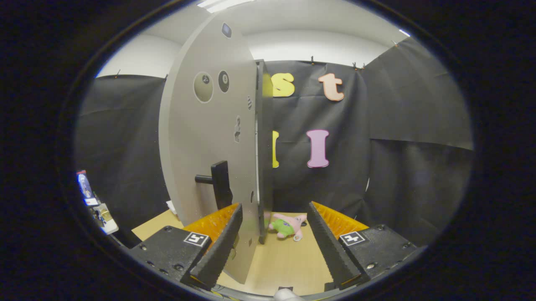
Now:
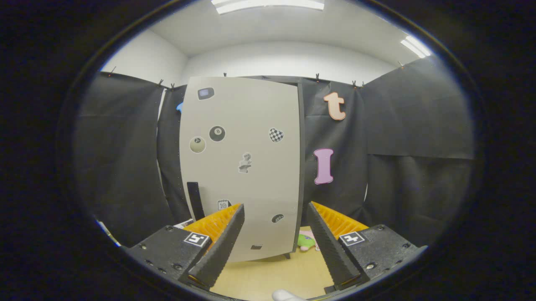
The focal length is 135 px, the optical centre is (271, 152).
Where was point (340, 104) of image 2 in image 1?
[337, 85]
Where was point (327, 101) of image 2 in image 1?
[322, 82]
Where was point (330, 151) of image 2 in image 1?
[325, 133]
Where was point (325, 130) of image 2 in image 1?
[320, 110]
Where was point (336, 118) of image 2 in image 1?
[333, 98]
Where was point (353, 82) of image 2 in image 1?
[353, 64]
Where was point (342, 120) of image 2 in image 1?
[340, 101]
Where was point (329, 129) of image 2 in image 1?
[325, 110]
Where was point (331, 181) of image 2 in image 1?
[327, 165]
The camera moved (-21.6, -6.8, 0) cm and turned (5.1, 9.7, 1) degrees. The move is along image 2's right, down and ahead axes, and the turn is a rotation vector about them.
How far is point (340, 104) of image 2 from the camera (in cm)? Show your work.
Match in image 1: (337, 85)
Lens distortion: too large to triangulate
Depth by eye ≈ 94.8 cm
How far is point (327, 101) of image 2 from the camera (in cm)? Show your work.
Match in image 1: (322, 82)
Lens distortion: too large to triangulate
Depth by eye ≈ 94.6 cm
